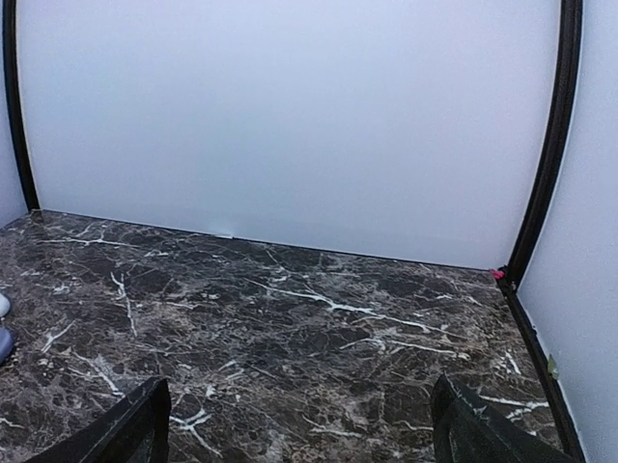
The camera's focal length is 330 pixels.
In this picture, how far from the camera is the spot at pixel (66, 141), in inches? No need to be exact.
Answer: 25 inches
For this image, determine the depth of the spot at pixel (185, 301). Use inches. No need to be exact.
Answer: 17 inches
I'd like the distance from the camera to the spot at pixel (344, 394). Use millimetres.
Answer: 317 millimetres
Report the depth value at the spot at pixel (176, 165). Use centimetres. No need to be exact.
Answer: 61 centimetres
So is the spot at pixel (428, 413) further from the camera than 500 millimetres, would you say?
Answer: no
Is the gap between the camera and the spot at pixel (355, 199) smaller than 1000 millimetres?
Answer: yes
